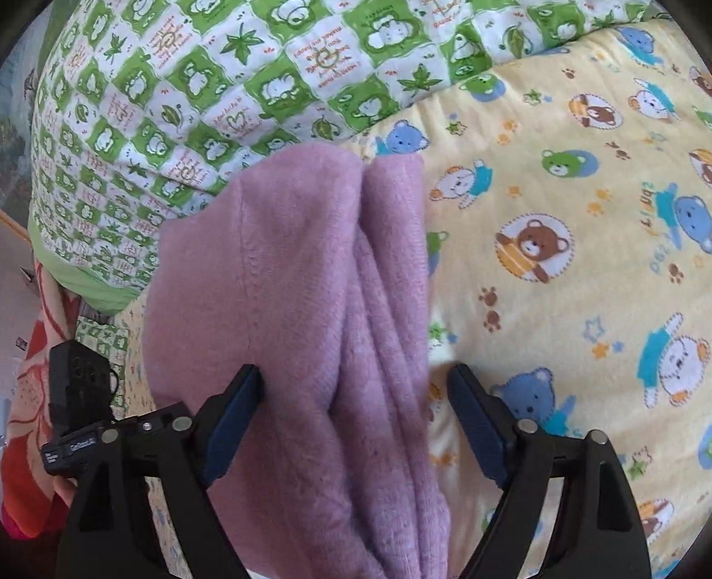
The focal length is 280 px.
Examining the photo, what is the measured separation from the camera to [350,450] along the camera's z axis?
9.8cm

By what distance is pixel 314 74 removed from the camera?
137mm

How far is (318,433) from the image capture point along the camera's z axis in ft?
0.32

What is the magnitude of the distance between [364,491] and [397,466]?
17 mm

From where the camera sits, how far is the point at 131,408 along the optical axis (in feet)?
1.37

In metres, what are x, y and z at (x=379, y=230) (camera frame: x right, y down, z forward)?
(0.011, -0.027, 0.125)

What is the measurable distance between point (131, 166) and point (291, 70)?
182 millimetres

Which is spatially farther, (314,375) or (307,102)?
(307,102)

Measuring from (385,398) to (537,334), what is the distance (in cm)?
6.3

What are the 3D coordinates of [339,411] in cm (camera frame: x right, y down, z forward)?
(-0.6, 4.8, 10.3)

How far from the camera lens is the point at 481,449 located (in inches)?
2.89

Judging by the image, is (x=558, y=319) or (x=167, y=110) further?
(x=167, y=110)

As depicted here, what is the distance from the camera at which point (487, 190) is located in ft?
0.38

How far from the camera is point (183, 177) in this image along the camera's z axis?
0.21 m

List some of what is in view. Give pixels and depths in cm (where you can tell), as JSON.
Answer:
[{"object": "orange-red blanket", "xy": [33, 403]}, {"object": "green-and-white patterned quilt", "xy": [197, 93], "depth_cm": 13.9}]

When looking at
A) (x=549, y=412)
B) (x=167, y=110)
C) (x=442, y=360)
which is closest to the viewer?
(x=549, y=412)

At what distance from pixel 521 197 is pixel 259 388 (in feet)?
0.47

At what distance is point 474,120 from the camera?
129mm
